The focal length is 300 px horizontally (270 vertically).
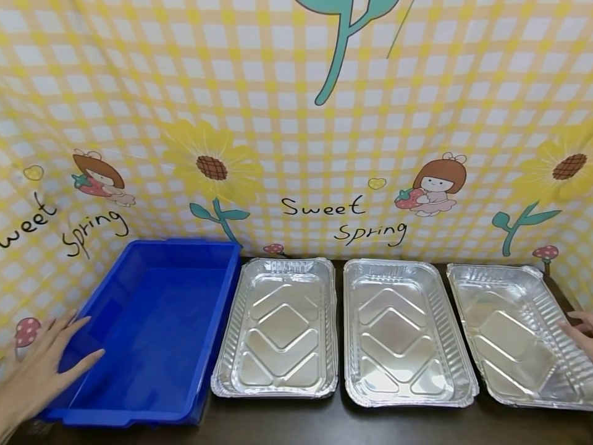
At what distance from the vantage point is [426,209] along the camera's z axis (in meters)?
0.60

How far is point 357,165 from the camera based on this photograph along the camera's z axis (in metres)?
0.50

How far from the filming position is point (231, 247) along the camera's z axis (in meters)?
0.66

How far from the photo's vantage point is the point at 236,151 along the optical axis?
0.49m

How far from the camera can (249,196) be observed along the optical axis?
1.881 ft

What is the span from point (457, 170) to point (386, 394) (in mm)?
442

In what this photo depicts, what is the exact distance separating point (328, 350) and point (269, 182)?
0.35 metres

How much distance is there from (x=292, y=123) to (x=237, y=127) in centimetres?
8.2

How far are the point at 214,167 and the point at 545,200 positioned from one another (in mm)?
628

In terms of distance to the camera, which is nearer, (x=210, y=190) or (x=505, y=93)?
(x=505, y=93)

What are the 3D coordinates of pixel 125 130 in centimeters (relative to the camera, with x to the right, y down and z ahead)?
(-28.6, -17.2, 52.1)

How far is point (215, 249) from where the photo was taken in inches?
26.43

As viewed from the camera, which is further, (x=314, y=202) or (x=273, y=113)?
(x=314, y=202)

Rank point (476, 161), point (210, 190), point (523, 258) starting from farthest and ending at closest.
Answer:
point (523, 258) > point (210, 190) > point (476, 161)

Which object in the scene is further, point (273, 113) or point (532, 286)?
point (532, 286)

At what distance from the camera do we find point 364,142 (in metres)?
0.47

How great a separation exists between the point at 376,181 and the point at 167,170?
15.07 inches

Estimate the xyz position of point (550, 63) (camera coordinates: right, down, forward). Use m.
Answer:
(0.335, -0.232, 0.381)

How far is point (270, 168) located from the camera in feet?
1.67

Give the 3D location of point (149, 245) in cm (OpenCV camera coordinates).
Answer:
(-32.1, 5.5, 67.9)

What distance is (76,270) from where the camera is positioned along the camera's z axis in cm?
61.7

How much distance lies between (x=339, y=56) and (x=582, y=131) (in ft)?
1.35

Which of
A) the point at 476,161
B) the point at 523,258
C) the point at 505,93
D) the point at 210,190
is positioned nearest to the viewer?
the point at 505,93
